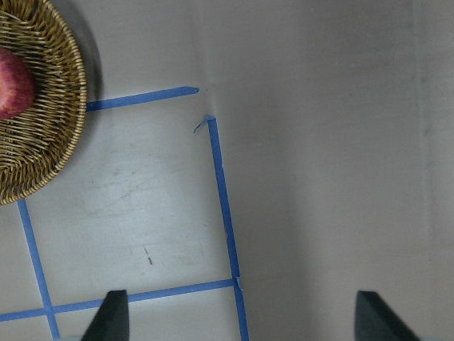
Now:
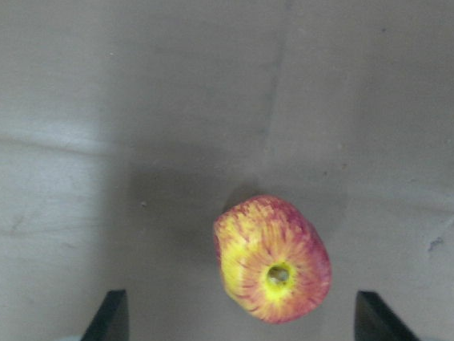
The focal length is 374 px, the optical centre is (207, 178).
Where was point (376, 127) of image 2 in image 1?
out of view
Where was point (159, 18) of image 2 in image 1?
out of view
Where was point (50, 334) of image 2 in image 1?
[312, 186]
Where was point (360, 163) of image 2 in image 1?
out of view
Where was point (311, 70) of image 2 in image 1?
out of view
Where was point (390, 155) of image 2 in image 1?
out of view
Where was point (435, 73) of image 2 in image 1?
out of view
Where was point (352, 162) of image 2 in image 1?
out of view
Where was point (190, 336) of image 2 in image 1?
[399, 160]
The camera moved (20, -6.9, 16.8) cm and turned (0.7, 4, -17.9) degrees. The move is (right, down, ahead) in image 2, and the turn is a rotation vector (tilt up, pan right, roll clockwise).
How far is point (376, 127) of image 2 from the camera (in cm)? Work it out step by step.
In image 1: out of view, so can't triangulate
Estimated depth ≈ 24.8 cm
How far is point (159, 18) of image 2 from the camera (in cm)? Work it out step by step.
In image 1: out of view, so can't triangulate
Estimated depth ≈ 23.1 cm
